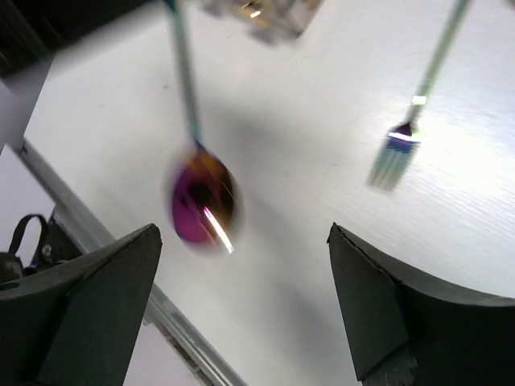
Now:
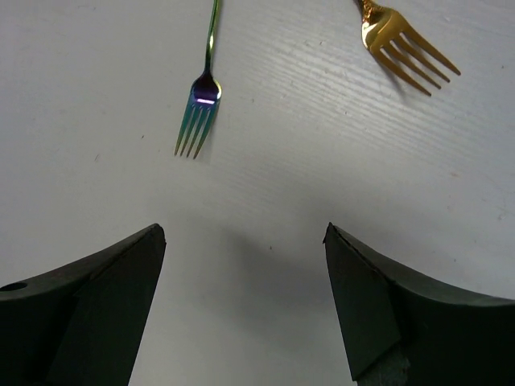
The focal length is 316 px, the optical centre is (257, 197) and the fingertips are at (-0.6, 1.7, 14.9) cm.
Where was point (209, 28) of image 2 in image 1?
[419, 87]
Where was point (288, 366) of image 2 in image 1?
out of view
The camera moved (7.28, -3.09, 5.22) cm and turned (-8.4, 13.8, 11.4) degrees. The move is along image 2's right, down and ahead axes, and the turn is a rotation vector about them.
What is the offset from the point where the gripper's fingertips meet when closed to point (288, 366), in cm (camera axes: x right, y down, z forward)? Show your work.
Match in image 1: out of view, so can't triangulate
Depth ≈ 24.9 cm
Right of the camera = (x - centre x) × depth / focal length = (288 - 257) × 24.9 / 316 = 2.4 cm
Down from the camera = (y - centre y) × depth / focal length = (366 - 197) × 24.9 / 316 = 13.3 cm
From the fingertips = (right, down, depth) - fingertips = (2.4, 13.3, 24.9) - (-0.6, 1.7, 14.9) = (3.0, 11.6, 10.0) cm
Would closing now pinch that exact spot? no
